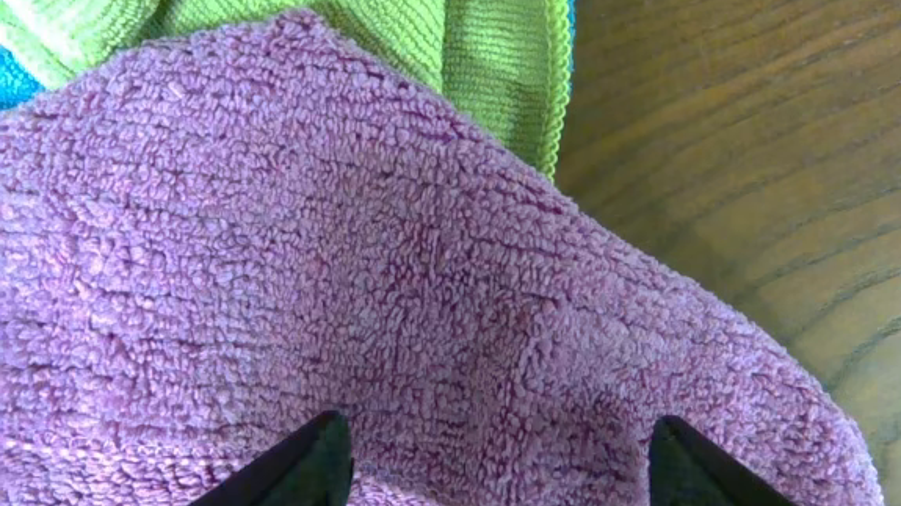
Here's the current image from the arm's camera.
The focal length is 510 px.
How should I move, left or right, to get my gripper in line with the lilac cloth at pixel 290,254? left
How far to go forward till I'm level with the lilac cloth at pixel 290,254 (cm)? around 1.4 centimeters
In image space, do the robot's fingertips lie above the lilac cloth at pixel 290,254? no
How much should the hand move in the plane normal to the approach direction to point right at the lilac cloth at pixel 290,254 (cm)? left: 3.8 centimeters / up: 3.5 centimeters
